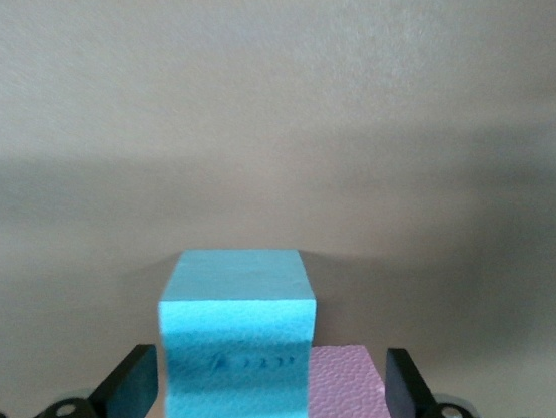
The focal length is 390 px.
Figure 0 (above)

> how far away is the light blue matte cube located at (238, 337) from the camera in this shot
~14.7cm.
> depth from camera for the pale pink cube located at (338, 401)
~17.9cm.
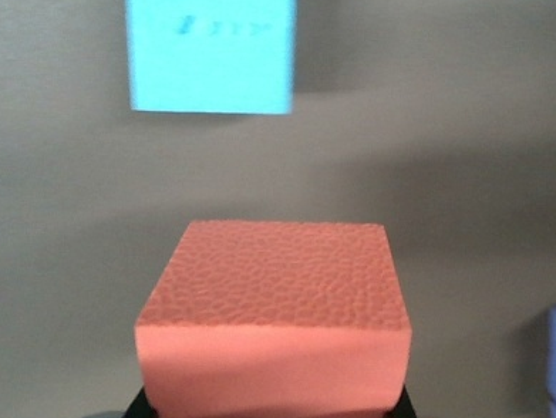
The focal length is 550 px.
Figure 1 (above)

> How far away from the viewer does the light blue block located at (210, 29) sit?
~20.3cm.
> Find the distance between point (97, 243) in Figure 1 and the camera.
~30.0cm.
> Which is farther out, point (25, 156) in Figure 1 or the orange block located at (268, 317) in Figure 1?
Point (25, 156) in Figure 1.
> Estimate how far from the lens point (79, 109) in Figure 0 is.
~18.3cm.
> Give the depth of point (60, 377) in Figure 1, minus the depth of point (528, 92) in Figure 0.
13.2cm.
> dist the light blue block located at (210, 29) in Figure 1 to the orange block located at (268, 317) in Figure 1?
~12.5cm.
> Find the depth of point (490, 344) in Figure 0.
~23.1cm.
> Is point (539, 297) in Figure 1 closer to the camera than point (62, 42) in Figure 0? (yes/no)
No.
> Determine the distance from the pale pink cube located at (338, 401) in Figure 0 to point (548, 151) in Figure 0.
~17.4cm.
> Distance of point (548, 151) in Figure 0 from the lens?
~20.6cm.
